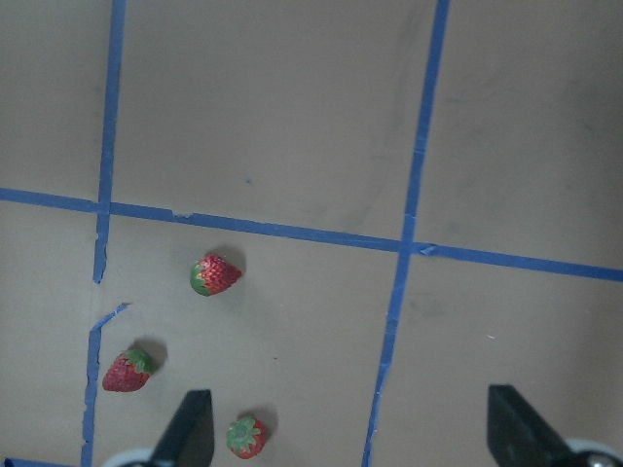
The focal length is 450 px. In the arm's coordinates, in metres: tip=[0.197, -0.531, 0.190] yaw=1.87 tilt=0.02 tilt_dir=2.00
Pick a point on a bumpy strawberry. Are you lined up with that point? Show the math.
Bumpy strawberry: pixel (130, 370)
Spot straight below the gripper: (326, 279)
Gap right in the image ~ -0.155 m
Gap up in the image ~ -0.063 m
Image right, in the arm's axes = (cos(yaw), sin(yaw)) = (cos(1.87), sin(1.87)) = (-0.295, 0.956)
Image up, in the arm's axes = (-sin(yaw), cos(yaw)) = (-0.956, -0.295)
Move = gap right * image right + gap up * image up = -0.155 * (-0.295, 0.956) + (-0.063) * (-0.956, -0.295) = (0.106, -0.130) m
Target = tip + move = (0.197, -0.531) + (0.106, -0.130) = (0.303, -0.661) m
Distance to move = sqrt(0.106**2 + (-0.130)**2) = 0.168 m
Lined up (within 0.02 m)? 0.168 >= 0.02, so no
